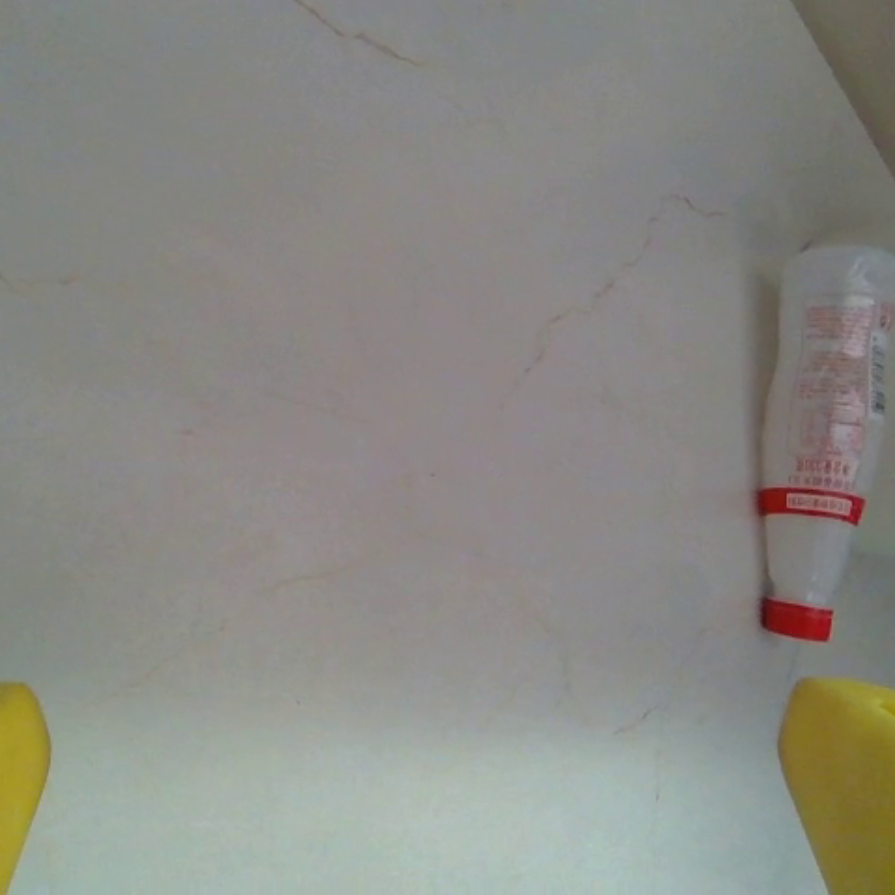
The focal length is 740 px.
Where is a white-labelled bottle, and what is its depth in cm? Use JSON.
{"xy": [828, 400], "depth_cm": 36.1}
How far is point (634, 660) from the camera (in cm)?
29.7
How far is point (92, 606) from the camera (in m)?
0.16
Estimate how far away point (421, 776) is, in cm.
21.5
